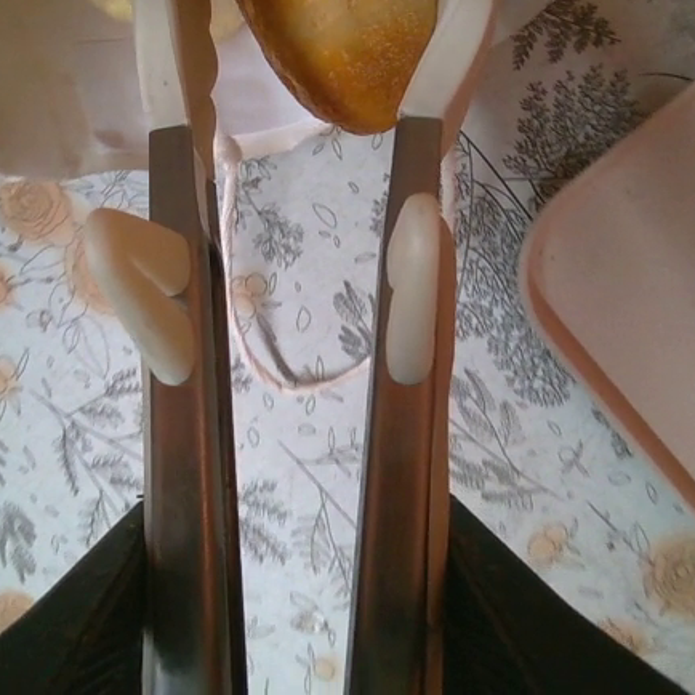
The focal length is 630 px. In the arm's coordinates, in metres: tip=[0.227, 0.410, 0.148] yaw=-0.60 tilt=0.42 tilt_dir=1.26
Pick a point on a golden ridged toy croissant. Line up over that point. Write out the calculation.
Golden ridged toy croissant: pixel (333, 21)
Going straight down, the gripper lands at: (336, 378)
Gap right in the picture ≈ 0.006 m
Gap up in the picture ≈ 0.084 m
Picture right, in the arm's axes = (cos(yaw), sin(yaw)) = (cos(-0.60), sin(-0.60)) = (0.825, -0.565)
Picture up, in the arm's axes = (-sin(yaw), cos(yaw)) = (0.565, 0.825)
Move = gap right × picture right + gap up × picture up = 0.006 × (0.825, -0.565) + 0.084 × (0.565, 0.825) = (0.052, 0.066) m
Goal = tip + move = (0.227, 0.410) + (0.052, 0.066) = (0.279, 0.476) m
Distance to move = √(0.052² + 0.066²) = 0.084 m
Lined up to begin with (within 0.02 m)? 0.084 ≥ 0.02, so no
